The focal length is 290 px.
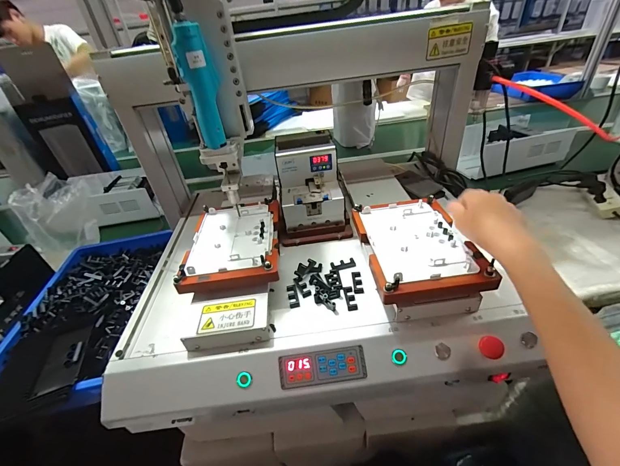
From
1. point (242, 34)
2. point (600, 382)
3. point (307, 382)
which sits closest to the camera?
point (600, 382)

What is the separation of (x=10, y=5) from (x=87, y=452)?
2170mm

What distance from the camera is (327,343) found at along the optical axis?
0.409 m

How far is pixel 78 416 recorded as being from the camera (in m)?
0.778

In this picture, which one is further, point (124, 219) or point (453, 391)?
point (124, 219)

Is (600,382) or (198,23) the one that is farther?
(198,23)

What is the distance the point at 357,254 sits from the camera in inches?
21.24

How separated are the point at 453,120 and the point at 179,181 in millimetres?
674

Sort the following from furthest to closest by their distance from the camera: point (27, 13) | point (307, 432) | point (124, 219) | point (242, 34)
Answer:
point (27, 13) → point (124, 219) → point (307, 432) → point (242, 34)

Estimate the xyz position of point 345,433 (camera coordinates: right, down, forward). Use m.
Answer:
(0.076, 0.424, 0.614)

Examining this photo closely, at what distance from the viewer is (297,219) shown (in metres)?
0.575

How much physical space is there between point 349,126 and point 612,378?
1242mm

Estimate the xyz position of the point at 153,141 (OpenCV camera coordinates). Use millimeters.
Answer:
(-350, -204, 649)

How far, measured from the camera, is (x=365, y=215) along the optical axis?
529 mm

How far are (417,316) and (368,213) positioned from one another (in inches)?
7.90

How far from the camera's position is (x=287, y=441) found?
62.1 cm

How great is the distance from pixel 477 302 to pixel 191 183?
3.444 feet

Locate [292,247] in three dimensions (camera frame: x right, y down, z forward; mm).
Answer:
(-35, 29, 584)

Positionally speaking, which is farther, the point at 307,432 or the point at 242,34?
the point at 307,432

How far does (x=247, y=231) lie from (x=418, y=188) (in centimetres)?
41.7

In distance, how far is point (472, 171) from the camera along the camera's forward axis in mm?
1041

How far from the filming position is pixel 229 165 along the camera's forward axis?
1.695ft

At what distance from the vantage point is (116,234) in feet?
3.269
